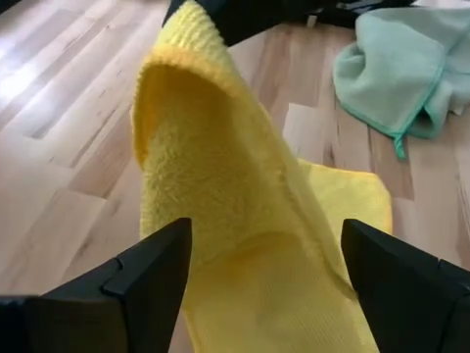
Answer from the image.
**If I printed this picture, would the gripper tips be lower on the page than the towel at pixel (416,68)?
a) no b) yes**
b

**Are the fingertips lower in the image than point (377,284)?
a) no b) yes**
a

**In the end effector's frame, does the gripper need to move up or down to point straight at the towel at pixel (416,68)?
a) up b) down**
a

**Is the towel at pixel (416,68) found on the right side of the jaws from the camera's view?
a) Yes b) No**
a

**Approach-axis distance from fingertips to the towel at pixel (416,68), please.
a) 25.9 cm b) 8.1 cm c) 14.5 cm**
a

